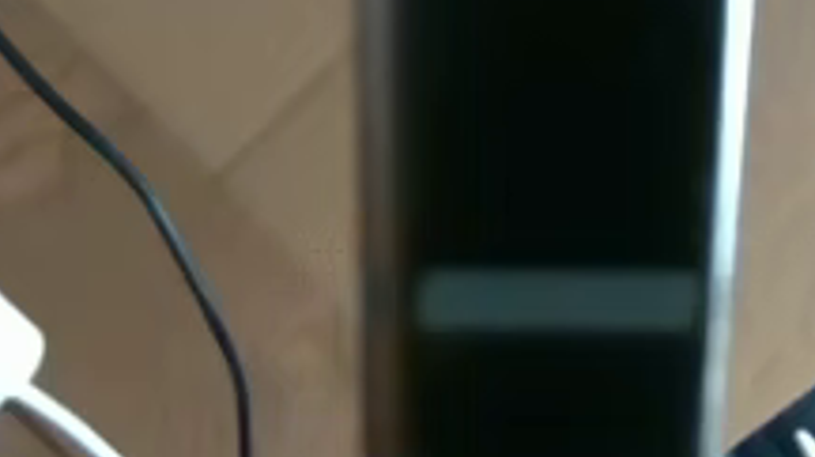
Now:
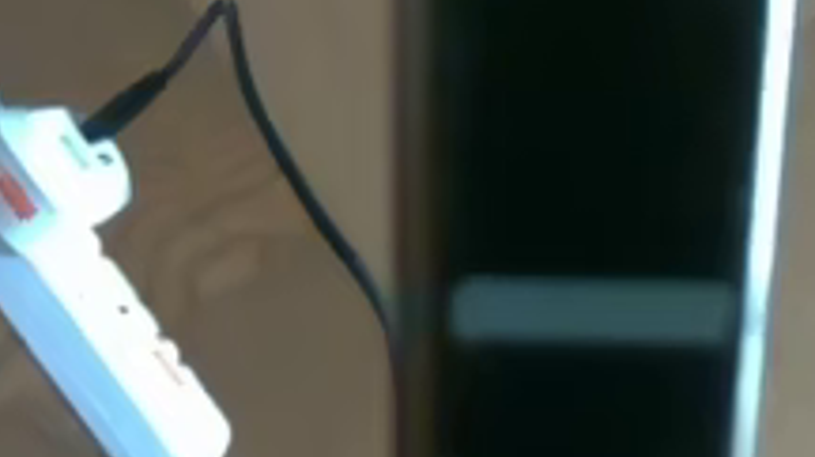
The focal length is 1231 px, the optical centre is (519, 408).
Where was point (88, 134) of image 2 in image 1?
out of view
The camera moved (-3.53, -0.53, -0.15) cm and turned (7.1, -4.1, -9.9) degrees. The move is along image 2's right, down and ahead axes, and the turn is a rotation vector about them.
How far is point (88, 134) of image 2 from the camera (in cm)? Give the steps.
Same point in image 1: out of view, so can't triangulate
Depth by eye ≈ 46.4 cm
